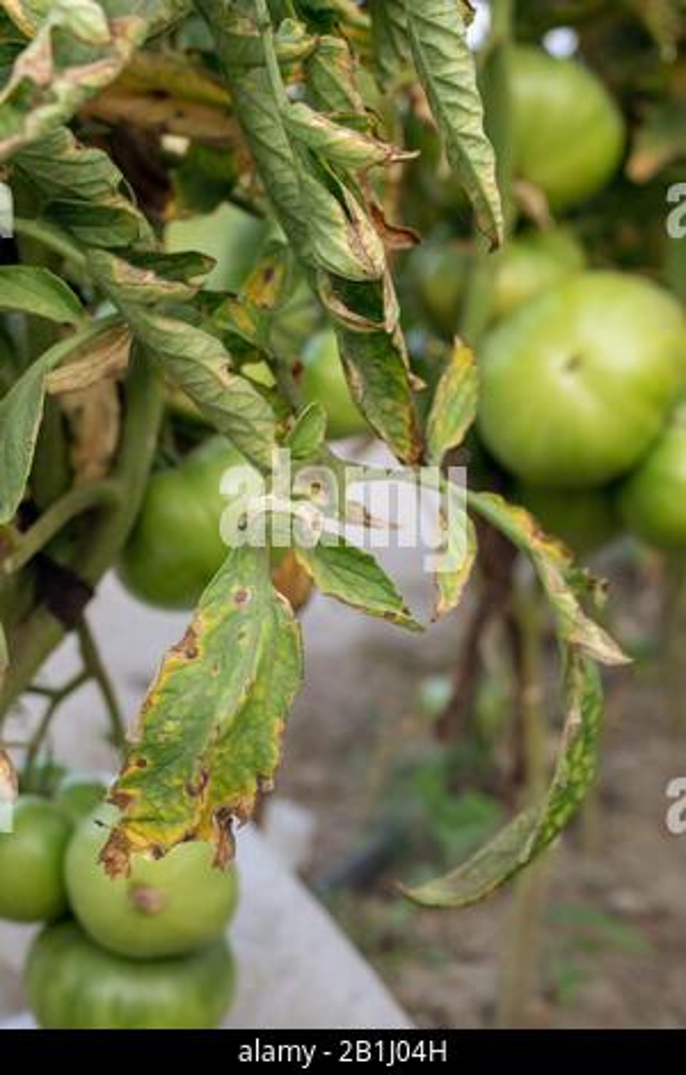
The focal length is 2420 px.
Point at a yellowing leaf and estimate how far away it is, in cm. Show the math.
Position in the image: (211, 719)
Endpoints: (120, 874), (268, 556)
Span in the image = √((268 - 120)² + (874 - 556)²) = 351 px
Physical span ≈ 8.7 cm
Depth = focal length × physical span / span in the image = 2420 × 8.7 / 351 = 60.0 cm
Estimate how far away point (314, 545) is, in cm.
61.1
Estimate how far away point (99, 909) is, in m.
0.794
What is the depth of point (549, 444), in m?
1.022
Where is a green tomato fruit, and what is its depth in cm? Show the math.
Position in the image: (124, 986)
Endpoints: (26, 977), (232, 993)
Span in the image = √((232 - 26)² + (993 - 977)²) = 207 px
Physical span ≈ 7.1 cm
Depth = focal length × physical span / span in the image = 2420 × 7.1 / 207 = 83.0 cm
